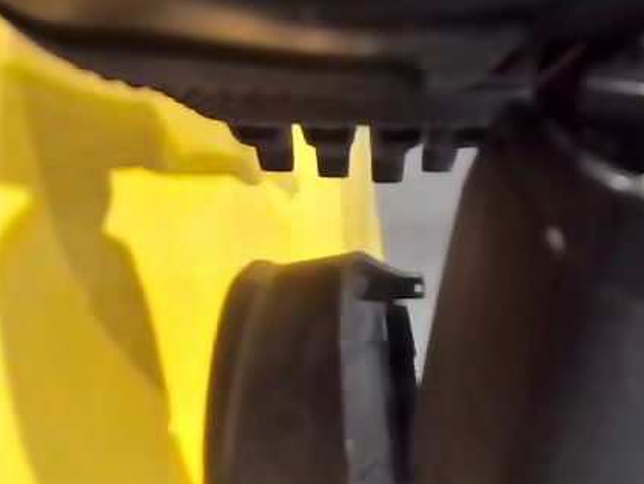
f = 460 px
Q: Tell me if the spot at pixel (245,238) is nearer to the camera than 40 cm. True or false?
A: true
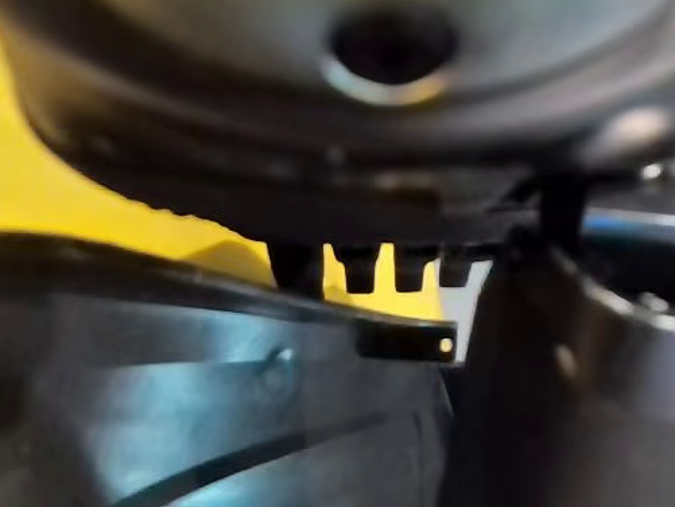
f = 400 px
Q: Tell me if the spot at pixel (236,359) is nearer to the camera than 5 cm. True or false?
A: false
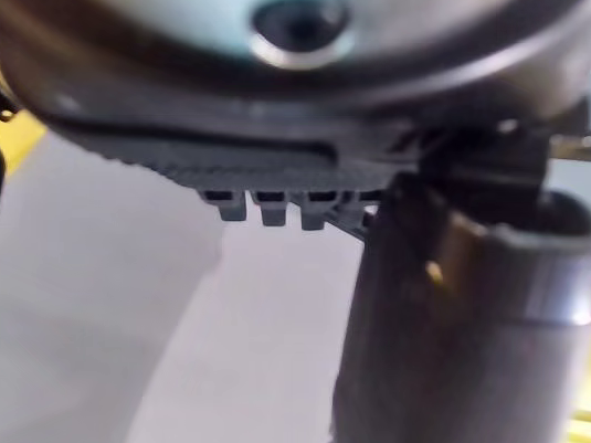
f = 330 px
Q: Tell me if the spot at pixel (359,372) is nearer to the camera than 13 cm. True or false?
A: true
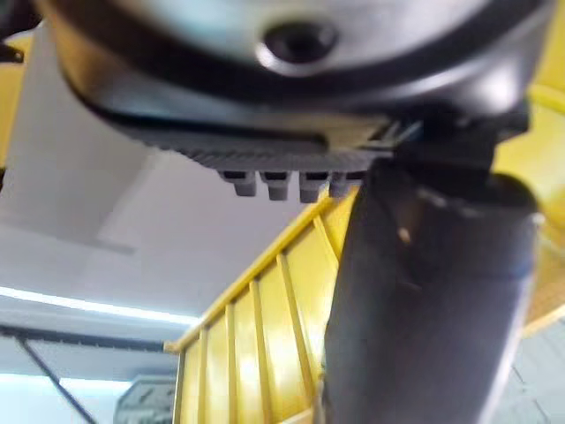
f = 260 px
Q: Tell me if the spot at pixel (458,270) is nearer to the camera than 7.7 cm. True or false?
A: true
